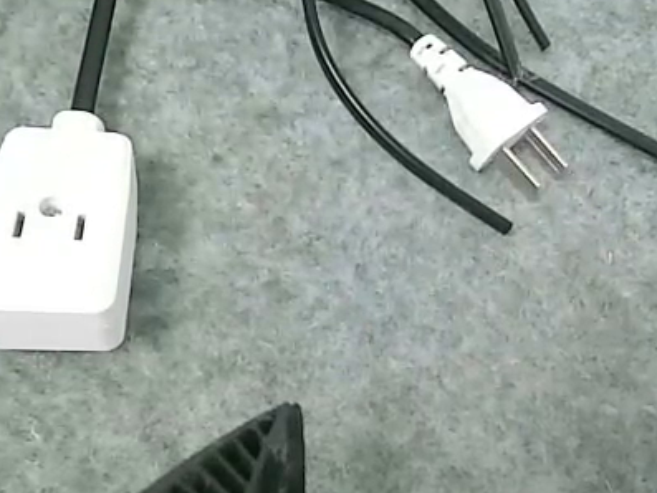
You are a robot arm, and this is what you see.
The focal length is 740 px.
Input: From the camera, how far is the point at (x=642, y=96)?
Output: approximately 228 mm
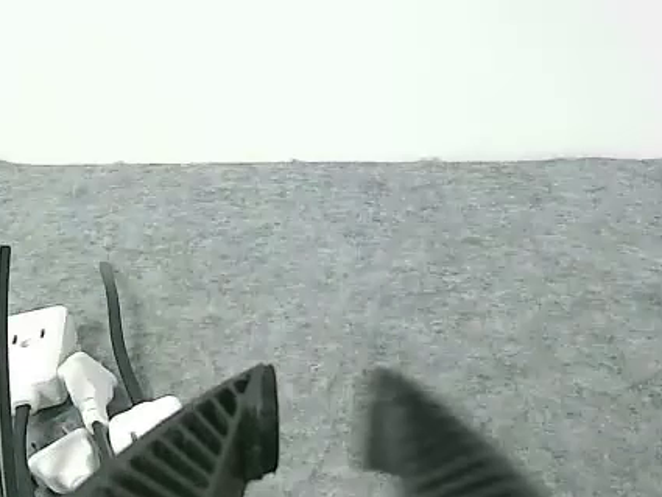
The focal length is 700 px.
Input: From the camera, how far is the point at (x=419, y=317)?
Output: approximately 320 mm
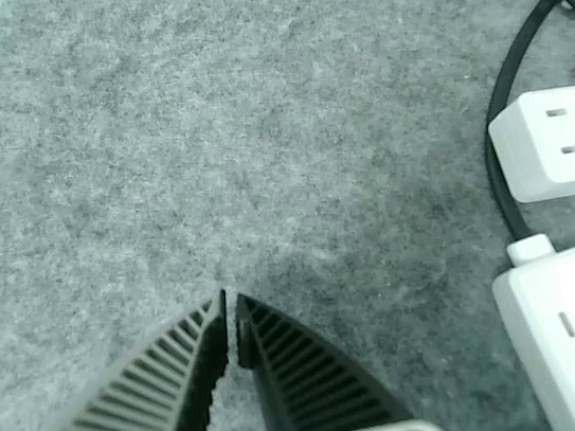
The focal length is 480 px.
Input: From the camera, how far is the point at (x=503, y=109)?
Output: approximately 158 mm
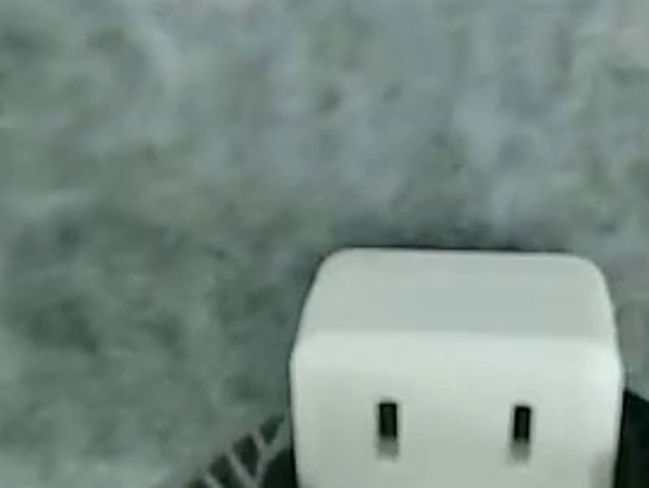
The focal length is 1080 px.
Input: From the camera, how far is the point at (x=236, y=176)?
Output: approximately 110 mm
